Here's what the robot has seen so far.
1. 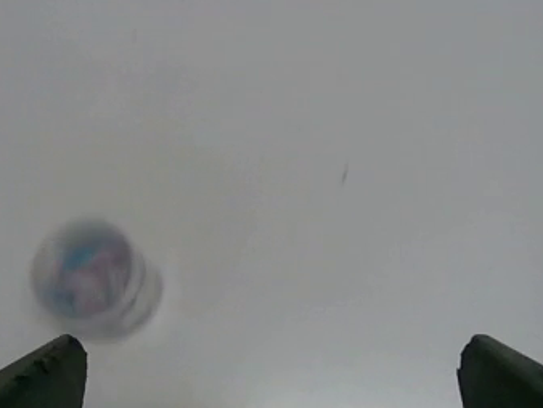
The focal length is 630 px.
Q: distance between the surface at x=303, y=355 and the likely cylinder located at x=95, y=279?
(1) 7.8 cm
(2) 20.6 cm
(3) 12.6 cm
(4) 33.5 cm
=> (3) 12.6 cm
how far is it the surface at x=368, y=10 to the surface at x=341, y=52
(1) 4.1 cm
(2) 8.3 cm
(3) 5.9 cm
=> (1) 4.1 cm
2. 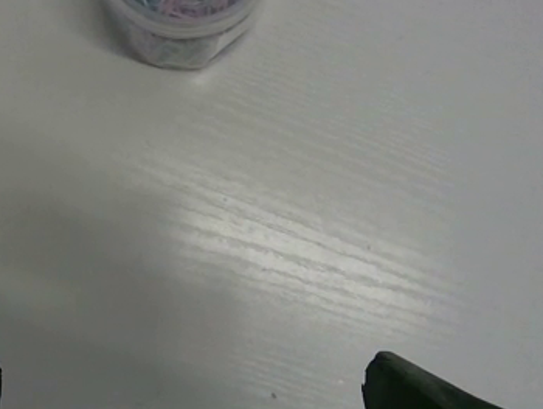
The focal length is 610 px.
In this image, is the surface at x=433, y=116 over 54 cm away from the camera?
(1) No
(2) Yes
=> (1) No
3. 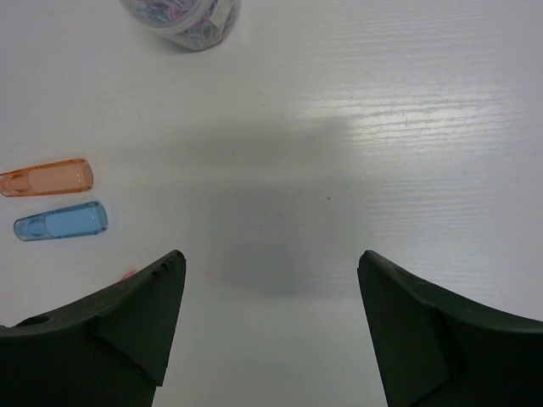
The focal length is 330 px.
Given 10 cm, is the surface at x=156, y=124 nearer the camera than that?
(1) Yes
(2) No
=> (2) No
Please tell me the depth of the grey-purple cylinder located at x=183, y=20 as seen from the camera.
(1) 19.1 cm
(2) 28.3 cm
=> (1) 19.1 cm
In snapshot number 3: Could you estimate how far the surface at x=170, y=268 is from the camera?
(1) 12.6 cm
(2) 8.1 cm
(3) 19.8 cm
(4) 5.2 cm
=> (1) 12.6 cm
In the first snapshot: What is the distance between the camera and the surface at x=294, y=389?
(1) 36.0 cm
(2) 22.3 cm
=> (1) 36.0 cm
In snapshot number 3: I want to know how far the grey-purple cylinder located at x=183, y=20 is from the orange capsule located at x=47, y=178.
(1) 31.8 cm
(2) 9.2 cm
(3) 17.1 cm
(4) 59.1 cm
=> (3) 17.1 cm
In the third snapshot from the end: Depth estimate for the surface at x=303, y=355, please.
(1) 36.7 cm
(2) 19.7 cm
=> (1) 36.7 cm
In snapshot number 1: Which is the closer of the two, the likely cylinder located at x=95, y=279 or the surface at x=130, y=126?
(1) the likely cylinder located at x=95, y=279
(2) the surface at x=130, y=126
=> (1) the likely cylinder located at x=95, y=279
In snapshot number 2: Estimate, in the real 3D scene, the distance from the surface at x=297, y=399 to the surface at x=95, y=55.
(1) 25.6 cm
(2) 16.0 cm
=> (2) 16.0 cm
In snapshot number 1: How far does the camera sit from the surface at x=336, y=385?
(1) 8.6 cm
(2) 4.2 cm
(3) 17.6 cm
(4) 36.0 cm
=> (4) 36.0 cm
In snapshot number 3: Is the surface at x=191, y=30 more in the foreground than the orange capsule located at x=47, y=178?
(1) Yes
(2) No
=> (1) Yes
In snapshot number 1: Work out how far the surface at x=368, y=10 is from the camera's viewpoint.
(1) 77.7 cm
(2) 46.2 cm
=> (2) 46.2 cm
